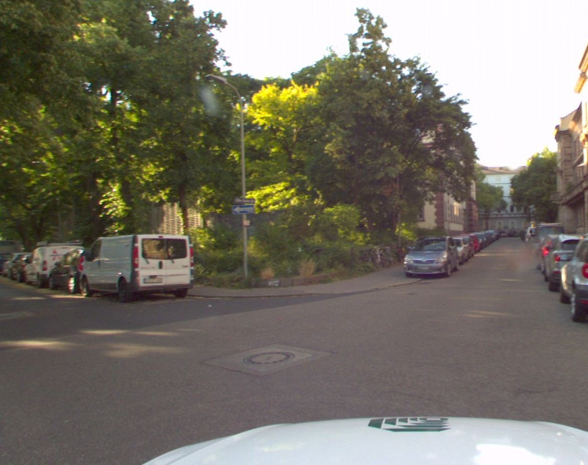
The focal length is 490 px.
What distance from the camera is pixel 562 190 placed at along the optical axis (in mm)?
51228

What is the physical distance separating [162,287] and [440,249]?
36.9 feet

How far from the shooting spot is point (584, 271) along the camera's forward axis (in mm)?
7827

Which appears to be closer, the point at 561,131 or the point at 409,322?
the point at 409,322

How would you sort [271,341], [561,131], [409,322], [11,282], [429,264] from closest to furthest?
[271,341] < [409,322] < [429,264] < [11,282] < [561,131]

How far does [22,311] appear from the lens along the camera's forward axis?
14751 mm

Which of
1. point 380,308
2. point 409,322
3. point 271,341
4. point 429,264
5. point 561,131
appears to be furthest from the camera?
point 561,131

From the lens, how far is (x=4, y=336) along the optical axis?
10.7m

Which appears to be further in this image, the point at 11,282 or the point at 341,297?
the point at 11,282

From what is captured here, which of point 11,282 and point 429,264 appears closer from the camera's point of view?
point 429,264

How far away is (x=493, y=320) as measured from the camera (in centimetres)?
859

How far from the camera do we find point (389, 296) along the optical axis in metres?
13.4

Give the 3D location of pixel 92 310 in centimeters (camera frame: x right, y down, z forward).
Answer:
(-490, 197, 1396)

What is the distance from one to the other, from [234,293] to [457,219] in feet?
171

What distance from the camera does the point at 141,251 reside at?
1534cm

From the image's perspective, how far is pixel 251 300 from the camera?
48.9ft

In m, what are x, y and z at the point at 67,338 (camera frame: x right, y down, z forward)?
(-3.87, 1.87, 9.88)

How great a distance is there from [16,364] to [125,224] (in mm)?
20854

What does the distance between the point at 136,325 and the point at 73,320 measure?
220 cm

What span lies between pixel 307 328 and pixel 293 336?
74 cm

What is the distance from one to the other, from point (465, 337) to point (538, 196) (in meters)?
62.8

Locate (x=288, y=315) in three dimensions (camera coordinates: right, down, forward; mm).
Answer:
(-20, 1763, 10770)

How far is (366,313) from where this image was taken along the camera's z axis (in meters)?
10.3
